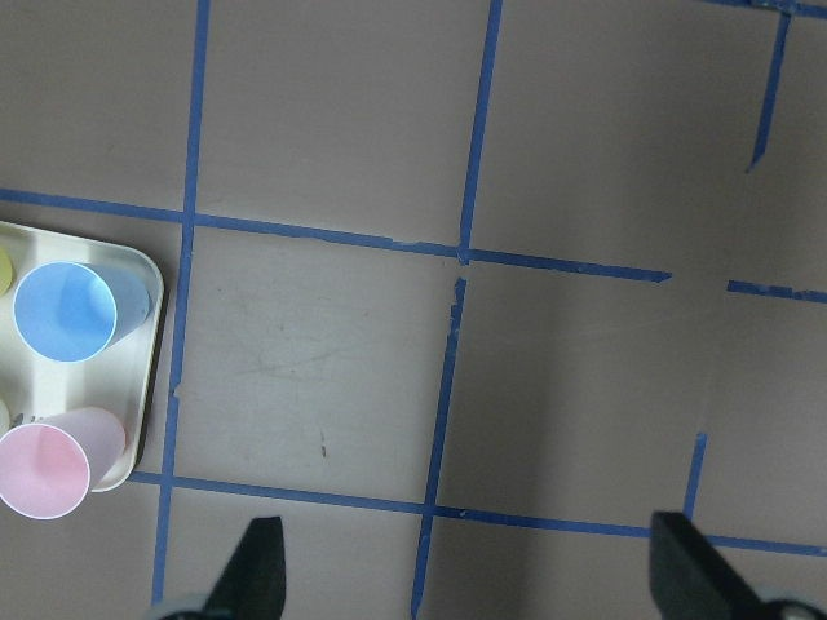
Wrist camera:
To line up with the IKEA cup at column 75, row 309, the gripper must shift left.
To bring the jaws onto the IKEA cup at column 75, row 309 vertically in the wrist view, the gripper should travel 0.024 meters up.
Counting only the direction the gripper points, the IKEA cup at column 75, row 309 is ahead of the jaw tips by 0.337 meters.
